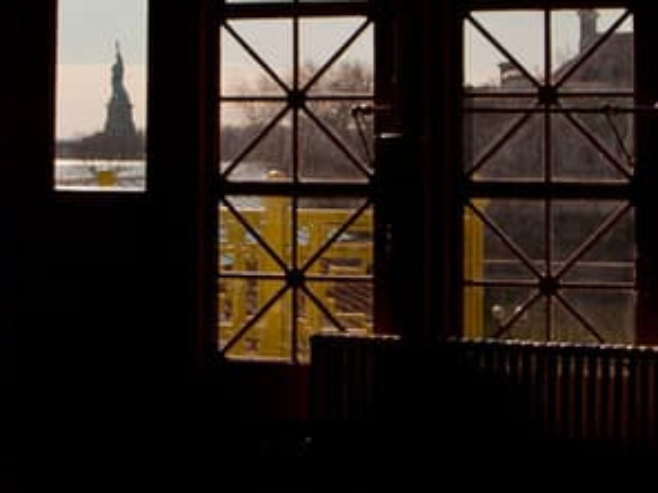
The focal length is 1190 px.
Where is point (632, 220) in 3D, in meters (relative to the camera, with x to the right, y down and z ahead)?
(1.93, -0.18, 7.67)

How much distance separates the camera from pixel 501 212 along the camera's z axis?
7856mm

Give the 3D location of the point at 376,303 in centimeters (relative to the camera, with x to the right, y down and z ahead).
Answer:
(31, 36, 785)

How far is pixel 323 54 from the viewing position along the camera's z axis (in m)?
8.04

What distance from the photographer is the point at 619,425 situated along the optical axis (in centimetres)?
703

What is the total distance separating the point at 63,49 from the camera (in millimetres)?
7903

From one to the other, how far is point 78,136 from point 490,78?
9.13ft

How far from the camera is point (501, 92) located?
7.81m

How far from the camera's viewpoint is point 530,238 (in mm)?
7820

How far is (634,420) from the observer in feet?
23.0

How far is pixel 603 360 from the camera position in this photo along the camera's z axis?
704 centimetres

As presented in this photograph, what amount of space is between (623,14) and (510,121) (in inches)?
39.0

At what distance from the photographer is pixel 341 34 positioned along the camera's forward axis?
7.99m

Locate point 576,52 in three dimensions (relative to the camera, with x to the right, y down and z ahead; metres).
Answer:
(1.61, -1.27, 7.69)

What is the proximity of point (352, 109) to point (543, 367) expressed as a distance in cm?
203
